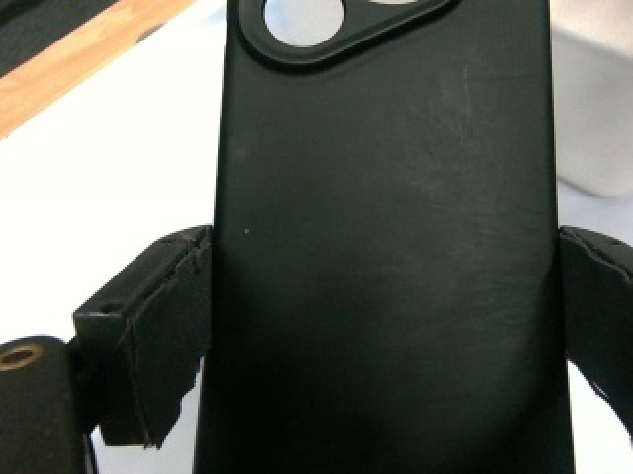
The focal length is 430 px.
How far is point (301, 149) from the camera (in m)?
0.092
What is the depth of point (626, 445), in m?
0.193
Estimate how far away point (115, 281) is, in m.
0.070
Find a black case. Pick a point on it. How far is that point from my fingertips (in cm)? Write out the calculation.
Where the fingertips would meet: pixel (378, 266), depth ~ 11.4 cm
Black case: pixel (386, 368), depth ~ 8.5 cm
Ahead = object depth - fingertip depth = 8.5 - 11.4 = -2.9 cm
Right of the fingertips ~ -0.1 cm
Down from the fingertips ~ 1.9 cm
Distance = sqrt(ahead**2 + right**2 + down**2) = sqrt((-2.9)**2 + (-0.1)**2 + 1.9**2) = 3.5 cm
